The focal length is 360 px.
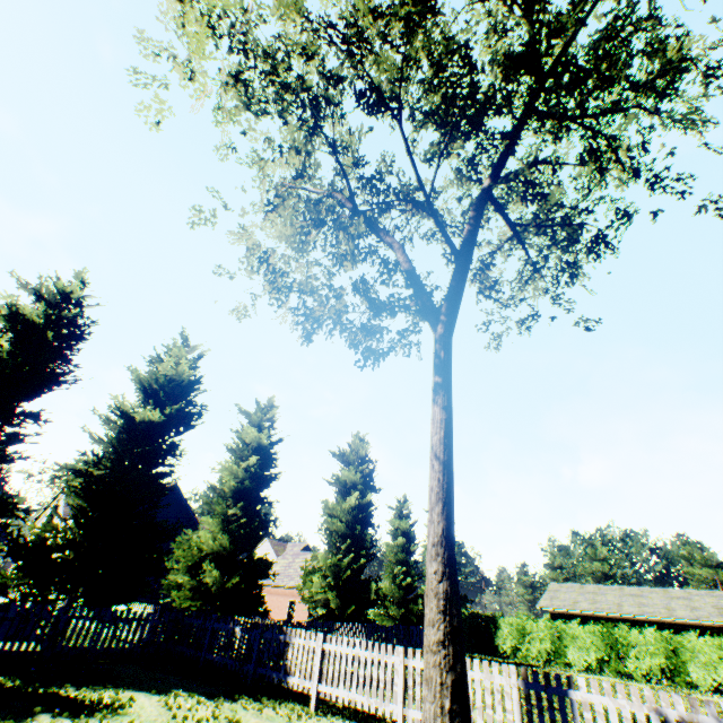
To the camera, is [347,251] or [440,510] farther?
[347,251]

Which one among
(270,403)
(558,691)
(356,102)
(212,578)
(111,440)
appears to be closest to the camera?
(558,691)

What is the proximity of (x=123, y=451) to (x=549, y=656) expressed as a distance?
3099cm

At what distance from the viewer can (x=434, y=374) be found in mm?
9227

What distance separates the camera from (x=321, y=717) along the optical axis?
8.48 metres

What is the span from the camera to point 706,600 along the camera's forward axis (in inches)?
1043

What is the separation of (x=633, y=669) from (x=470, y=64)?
1330 inches

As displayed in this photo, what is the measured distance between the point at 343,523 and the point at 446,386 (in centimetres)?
1894

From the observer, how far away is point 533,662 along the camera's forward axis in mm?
25312

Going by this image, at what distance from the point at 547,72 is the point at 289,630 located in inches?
687

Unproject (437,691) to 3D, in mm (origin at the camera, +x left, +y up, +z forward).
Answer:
(-1236, -5356, 5859)

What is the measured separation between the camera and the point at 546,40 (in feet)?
34.9

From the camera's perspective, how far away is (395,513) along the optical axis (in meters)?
32.4

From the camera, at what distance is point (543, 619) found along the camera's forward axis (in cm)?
2772

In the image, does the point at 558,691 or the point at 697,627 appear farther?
the point at 697,627

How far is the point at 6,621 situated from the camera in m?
9.43

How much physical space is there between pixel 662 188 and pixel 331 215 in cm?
1091

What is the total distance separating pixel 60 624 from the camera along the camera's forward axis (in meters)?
10.3

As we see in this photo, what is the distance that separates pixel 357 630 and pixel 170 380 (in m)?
17.3

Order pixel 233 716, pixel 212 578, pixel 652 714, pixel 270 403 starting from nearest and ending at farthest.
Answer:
pixel 652 714, pixel 233 716, pixel 212 578, pixel 270 403

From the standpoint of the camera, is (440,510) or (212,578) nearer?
(440,510)

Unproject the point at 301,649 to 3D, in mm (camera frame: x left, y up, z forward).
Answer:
(1627, -7742, 9734)

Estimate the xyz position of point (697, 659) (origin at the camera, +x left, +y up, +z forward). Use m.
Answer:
(-20.12, -17.82, 21.64)
